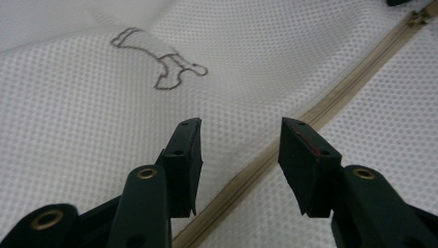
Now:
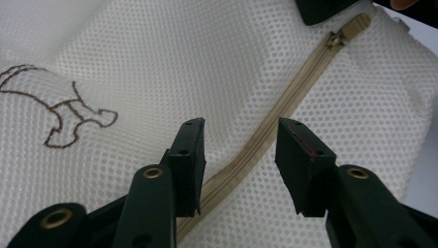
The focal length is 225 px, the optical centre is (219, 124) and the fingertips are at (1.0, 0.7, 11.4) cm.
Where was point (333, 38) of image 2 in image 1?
[414, 17]
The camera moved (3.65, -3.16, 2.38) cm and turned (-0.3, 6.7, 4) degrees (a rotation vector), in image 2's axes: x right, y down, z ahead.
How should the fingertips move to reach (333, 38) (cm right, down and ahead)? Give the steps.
Same point in image 1: (414, 17)
Lens distortion: small
With the camera's turn undone = (414, 17) rotated by (0.3, -6.7, -4) degrees = (365, 13)
Shift in x = 365 - 333 = 32 px
Pixels from centre = 365 - 219 = 146 px
Depth = (focal length * move right - pixels from centre * move ahead) / shift = (225 * 3.65 - 146 * 2.38) / 32 = (821.25 - 347.48) / 32 = 473.77 / 32 = 14.8 cm
Right of the camera = (x - centre x) * depth / focal length = (333 - 219) * 14.8 / 225 = 7.5 cm
Down from the camera = (y - centre y) * depth / focal length = (38 - 124) * 14.8 / 225 = -5.7 cm
Offset = (right, down, depth) - fingertips = (7.5, -5.7, 14.8) - (1.0, 0.7, 11.4) = (6.5, -6.4, 3.4) cm
If I closed now, would that point be between the fingertips? no
